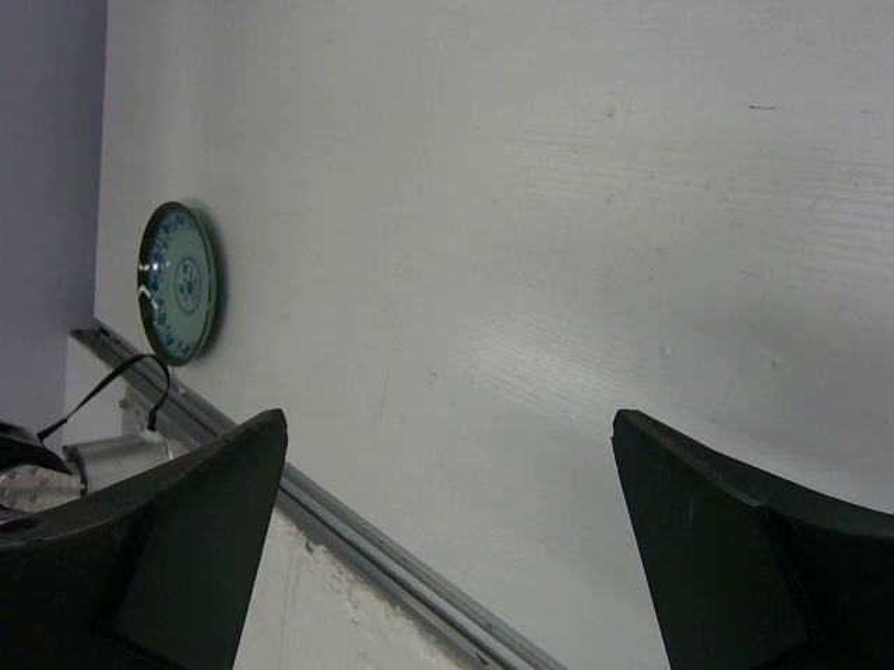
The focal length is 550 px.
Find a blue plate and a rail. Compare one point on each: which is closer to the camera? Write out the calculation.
Blue plate: pixel (180, 284), depth ≈ 50.5 cm
Rail: pixel (349, 539), depth ≈ 37.5 cm
Compare the depths: 37.5 < 50.5
Answer: rail
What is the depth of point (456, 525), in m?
0.312
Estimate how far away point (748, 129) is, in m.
0.209
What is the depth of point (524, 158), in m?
0.272
